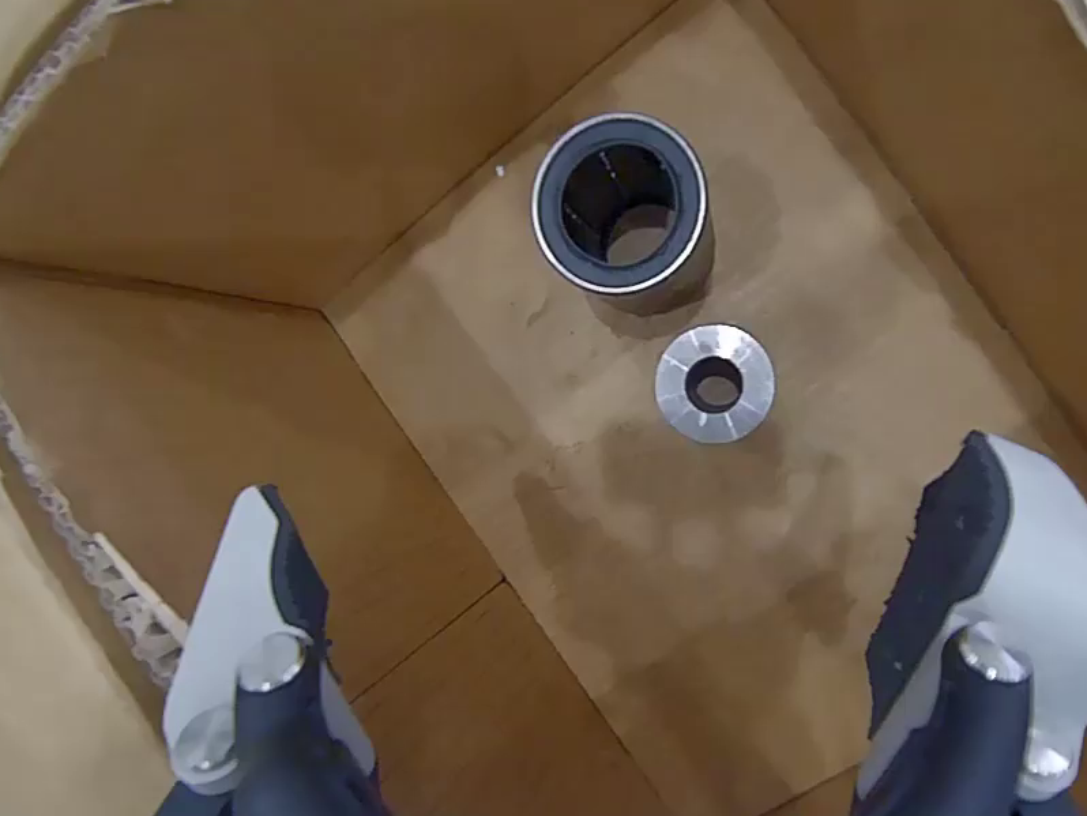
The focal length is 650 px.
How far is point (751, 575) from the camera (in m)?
0.26
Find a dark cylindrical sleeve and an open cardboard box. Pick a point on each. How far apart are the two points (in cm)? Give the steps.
Dark cylindrical sleeve: at (617, 205), depth ~ 23.7 cm
Open cardboard box: at (203, 29), depth ~ 13.7 cm
Difference in the image plane ~ 8.8 cm
Depth difference = 23.7 - 13.7 = 10.0 cm
Straight-line distance = sqrt(difference in the image plane**2 + depth difference**2) = sqrt(8.8**2 + 10.0**2) = 13.3 cm
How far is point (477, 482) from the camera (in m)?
0.28
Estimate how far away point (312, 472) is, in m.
0.21
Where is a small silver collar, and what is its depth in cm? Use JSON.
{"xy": [717, 386], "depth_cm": 21.6}
